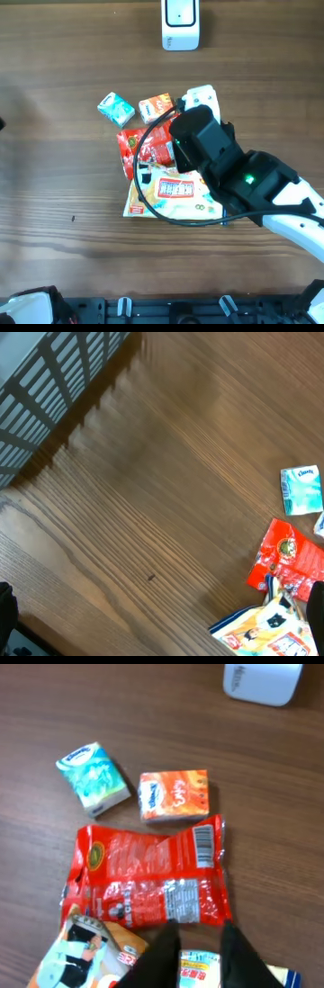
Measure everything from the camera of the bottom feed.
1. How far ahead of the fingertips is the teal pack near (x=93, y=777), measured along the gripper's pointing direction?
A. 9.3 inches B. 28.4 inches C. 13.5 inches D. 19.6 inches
A
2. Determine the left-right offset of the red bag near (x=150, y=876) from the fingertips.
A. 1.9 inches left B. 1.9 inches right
A
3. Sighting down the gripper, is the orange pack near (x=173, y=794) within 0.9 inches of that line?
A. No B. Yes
A
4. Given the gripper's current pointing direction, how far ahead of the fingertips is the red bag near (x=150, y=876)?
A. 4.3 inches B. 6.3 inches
B
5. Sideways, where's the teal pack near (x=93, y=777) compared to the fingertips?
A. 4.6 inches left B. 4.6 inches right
A
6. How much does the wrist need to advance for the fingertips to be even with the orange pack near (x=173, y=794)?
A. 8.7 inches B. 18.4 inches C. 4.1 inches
A
